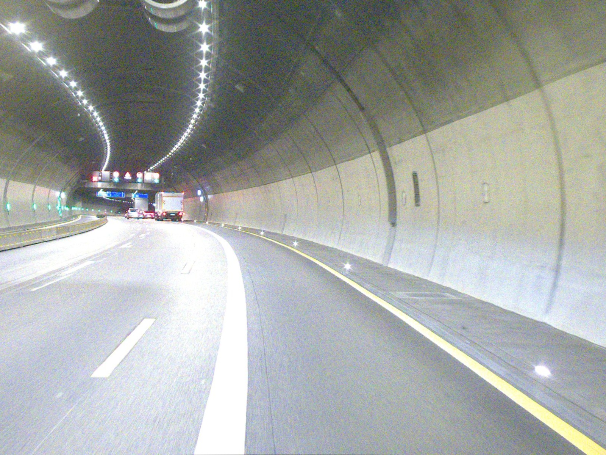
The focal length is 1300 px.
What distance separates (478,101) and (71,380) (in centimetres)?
1174

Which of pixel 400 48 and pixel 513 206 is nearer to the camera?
pixel 513 206

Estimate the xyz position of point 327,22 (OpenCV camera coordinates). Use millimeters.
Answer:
(571, -4704, 29957)

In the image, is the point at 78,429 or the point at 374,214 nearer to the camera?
the point at 78,429

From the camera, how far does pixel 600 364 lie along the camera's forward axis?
1207cm

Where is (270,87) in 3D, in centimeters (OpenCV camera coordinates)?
(-129, -558, 5200)

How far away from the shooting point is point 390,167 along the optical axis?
117 feet

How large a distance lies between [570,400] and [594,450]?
163cm

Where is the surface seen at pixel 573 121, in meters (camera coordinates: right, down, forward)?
(3.31, -1.29, 15.95)

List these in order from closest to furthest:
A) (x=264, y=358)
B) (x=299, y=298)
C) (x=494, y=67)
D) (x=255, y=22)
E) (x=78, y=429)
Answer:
1. (x=78, y=429)
2. (x=264, y=358)
3. (x=494, y=67)
4. (x=299, y=298)
5. (x=255, y=22)

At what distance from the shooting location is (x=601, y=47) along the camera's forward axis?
13799 mm

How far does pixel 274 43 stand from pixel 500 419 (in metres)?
31.6

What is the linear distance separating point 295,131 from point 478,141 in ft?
116

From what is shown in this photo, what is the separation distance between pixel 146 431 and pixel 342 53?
23.8 meters

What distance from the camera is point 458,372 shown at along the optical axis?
1180cm

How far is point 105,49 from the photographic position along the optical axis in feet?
181

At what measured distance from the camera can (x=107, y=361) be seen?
1250 centimetres

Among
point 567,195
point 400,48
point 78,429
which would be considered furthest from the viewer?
point 400,48

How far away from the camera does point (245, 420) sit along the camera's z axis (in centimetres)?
915

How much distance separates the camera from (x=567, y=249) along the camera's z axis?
1674 centimetres

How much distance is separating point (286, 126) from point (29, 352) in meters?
46.9

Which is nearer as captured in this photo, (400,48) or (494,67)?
(494,67)

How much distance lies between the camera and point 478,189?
2311cm
